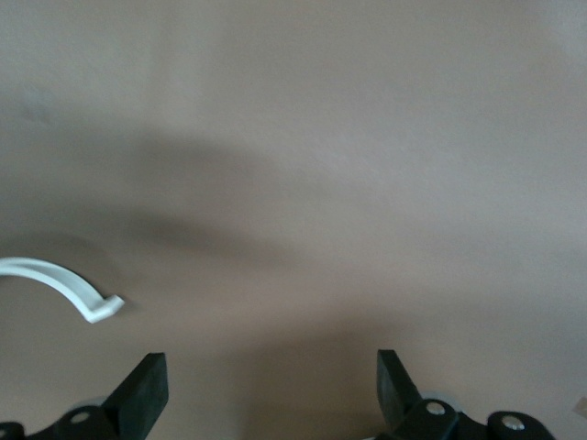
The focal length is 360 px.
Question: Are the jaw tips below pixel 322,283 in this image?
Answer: yes

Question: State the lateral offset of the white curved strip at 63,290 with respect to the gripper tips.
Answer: left: 8.1 inches

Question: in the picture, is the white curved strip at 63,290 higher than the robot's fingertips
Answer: yes

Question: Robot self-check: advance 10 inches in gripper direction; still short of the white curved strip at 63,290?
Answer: no

